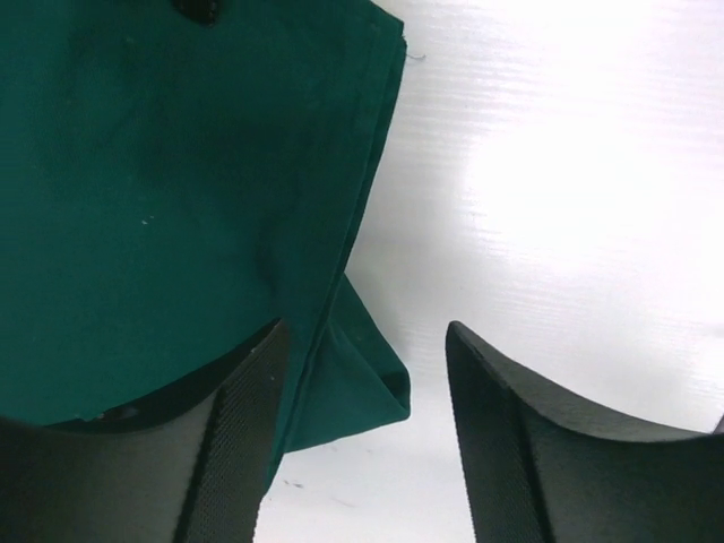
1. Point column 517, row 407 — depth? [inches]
It's about 3.3 in away.
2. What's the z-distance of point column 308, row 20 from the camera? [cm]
Looks like 16.3 cm.
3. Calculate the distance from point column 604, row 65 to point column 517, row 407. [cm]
I'd say 16.3 cm.
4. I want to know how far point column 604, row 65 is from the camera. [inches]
Approximately 7.1 in.
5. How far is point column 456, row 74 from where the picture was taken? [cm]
Around 18.6 cm.
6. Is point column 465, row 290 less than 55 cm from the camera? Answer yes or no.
yes
